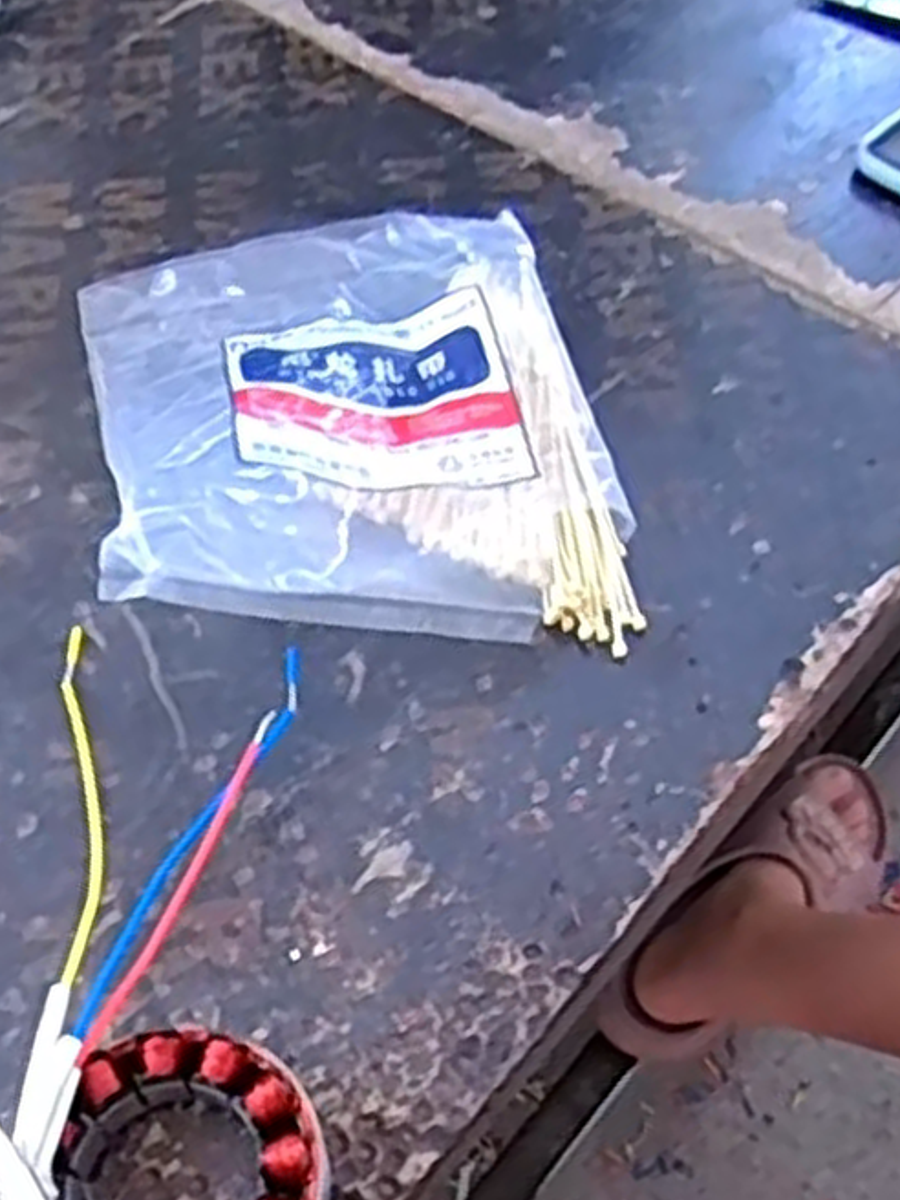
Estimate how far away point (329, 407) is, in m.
0.500
